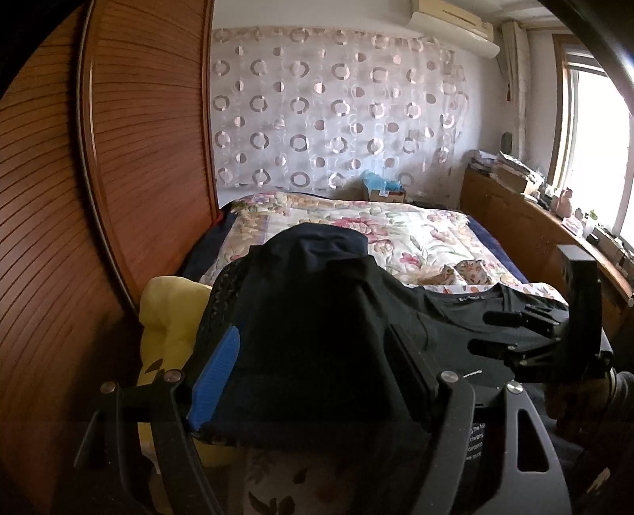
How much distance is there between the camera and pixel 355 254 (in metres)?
0.303

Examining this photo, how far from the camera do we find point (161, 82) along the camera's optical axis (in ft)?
1.576

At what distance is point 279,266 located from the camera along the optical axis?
0.942 feet

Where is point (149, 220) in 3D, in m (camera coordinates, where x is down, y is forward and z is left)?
(-0.108, 0.564, 0.466)

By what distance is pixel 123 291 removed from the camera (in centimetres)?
44.3

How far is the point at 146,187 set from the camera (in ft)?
1.756

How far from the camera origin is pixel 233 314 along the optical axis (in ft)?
0.777

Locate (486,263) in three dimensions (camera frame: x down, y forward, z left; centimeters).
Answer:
(2.1, 94.1, -78.9)

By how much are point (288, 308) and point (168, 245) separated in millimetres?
632

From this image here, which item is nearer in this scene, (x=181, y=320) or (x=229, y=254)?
(x=181, y=320)

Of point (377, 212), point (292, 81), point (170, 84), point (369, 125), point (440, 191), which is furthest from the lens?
point (440, 191)

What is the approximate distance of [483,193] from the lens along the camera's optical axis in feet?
5.563

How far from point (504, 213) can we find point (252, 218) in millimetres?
1793

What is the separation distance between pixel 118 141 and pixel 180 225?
41.8 centimetres

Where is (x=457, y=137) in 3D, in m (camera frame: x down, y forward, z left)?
(-1.066, 1.717, -1.244)

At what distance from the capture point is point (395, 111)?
1635 mm

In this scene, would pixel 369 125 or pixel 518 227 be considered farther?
pixel 369 125

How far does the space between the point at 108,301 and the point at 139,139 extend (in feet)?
1.371

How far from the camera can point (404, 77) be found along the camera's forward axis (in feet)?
4.804

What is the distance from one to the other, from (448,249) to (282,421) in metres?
1.084

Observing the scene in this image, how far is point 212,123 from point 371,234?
1541mm

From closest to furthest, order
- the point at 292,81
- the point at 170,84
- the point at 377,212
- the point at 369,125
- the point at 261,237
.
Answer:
the point at 170,84 < the point at 261,237 < the point at 377,212 < the point at 292,81 < the point at 369,125

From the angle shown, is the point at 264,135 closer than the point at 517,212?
No
